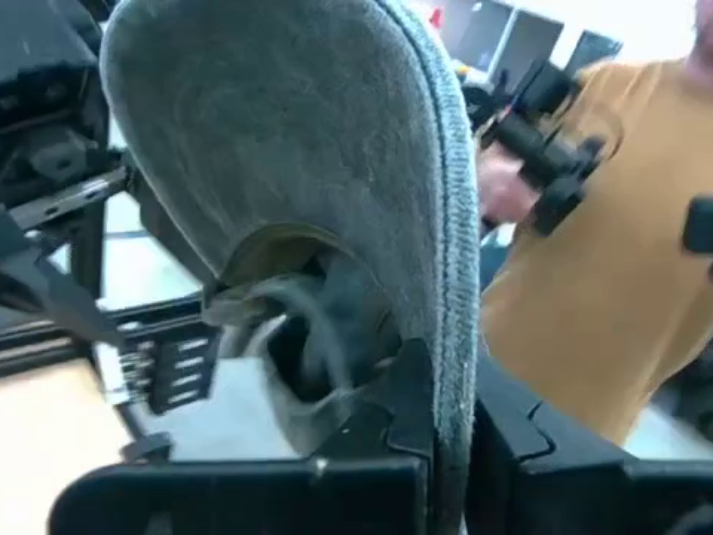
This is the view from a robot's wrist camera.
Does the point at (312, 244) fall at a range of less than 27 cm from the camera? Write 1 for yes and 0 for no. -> 1
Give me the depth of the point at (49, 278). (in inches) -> I'd estimate 8.4 in.
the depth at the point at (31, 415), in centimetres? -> Approximately 67.1 cm.
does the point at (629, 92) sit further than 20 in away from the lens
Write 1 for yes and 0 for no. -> 1
